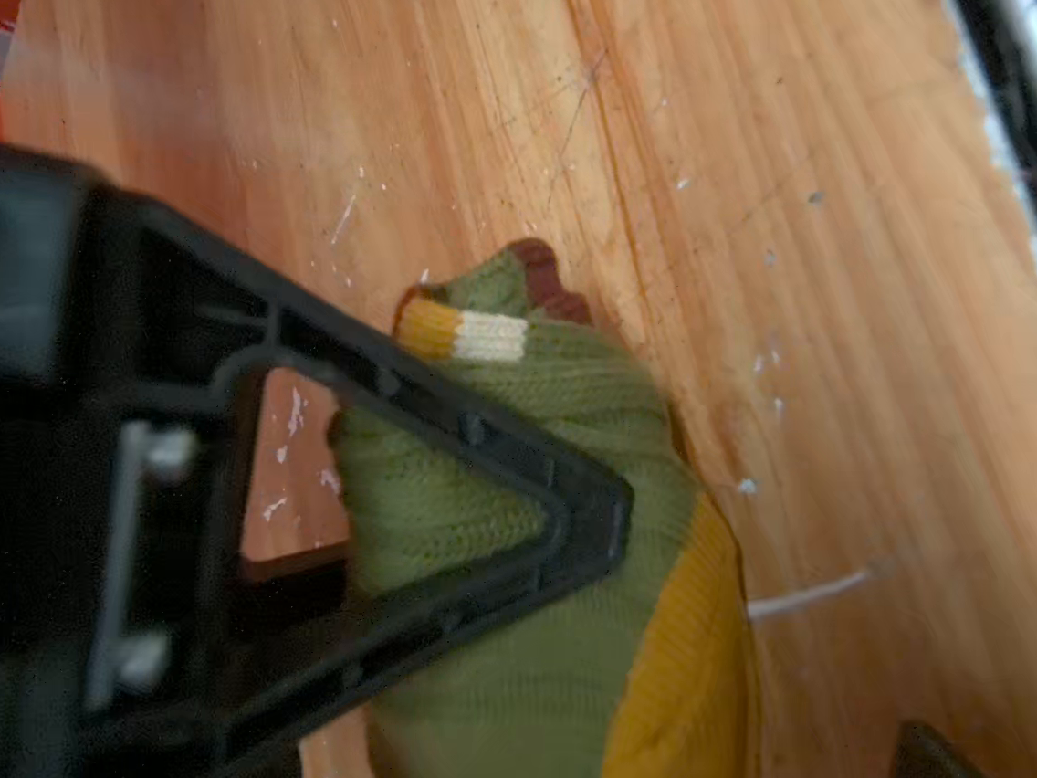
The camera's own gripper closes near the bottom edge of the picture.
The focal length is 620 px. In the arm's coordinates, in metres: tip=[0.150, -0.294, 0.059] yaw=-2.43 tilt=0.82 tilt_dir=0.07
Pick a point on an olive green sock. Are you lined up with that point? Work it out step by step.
Olive green sock: pixel (531, 655)
Going straight down, the gripper lands at: (608, 743)
Gap right in the picture ≈ -0.010 m
Gap up in the picture ≈ 0.013 m
Picture right, in the arm's axes = (cos(yaw), sin(yaw)) = (cos(-2.43), sin(-2.43)) = (-0.757, -0.653)
Picture up, in the arm's axes = (-sin(yaw), cos(yaw)) = (0.653, -0.757)
Move = gap right * picture right + gap up * picture up = -0.010 * (-0.757, -0.653) + 0.013 * (0.653, -0.757) = (0.016, -0.003) m
Target = tip + move = (0.150, -0.294) + (0.016, -0.003) = (0.166, -0.297) m
Distance to move = sqrt(0.016^2 + (-0.003)^2) = 0.016 m
Lined up (within 0.02 m)? 0.016 < 0.02, so yes
